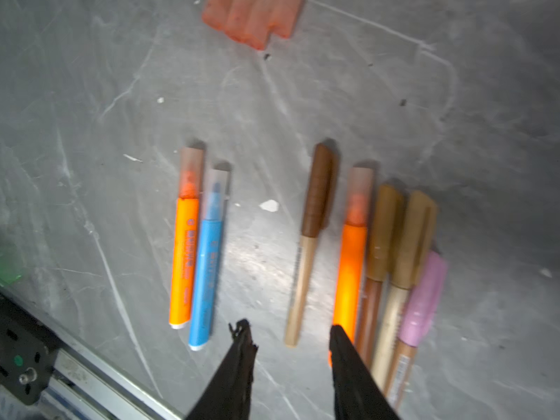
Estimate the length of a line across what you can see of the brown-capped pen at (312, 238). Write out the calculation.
Physical span: about 14.1 cm
Edge pixels: (294, 347), (329, 140)
Span in the image = sqrt((329 - 294)^2 + (347 - 140)^2) = 210 px
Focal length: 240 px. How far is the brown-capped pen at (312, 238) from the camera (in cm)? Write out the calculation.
Depth = focal length * physical span / span in the image = 240 * 14.1 / 210 = 16.1 cm
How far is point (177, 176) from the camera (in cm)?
18.9
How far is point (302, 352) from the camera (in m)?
0.177
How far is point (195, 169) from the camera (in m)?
0.178
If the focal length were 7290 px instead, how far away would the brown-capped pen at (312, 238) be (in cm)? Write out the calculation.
Depth = focal length * physical span / span in the image = 7290 * 14.1 / 210 = 489.5 cm
